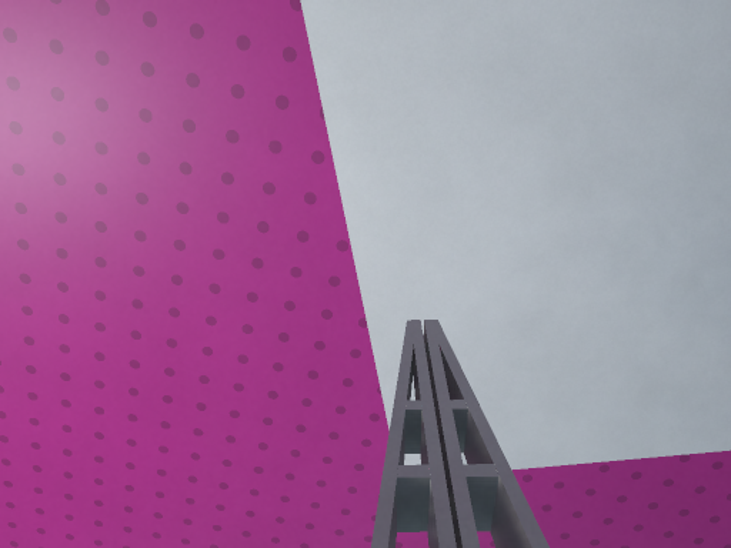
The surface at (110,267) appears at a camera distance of 0.209 m.
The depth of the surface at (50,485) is 0.264 m.
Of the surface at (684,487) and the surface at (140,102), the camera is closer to the surface at (140,102).
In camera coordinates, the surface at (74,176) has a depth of 0.193 m.
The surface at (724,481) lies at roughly 0.237 m from the camera.
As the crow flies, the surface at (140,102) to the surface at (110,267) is 0.069 m.
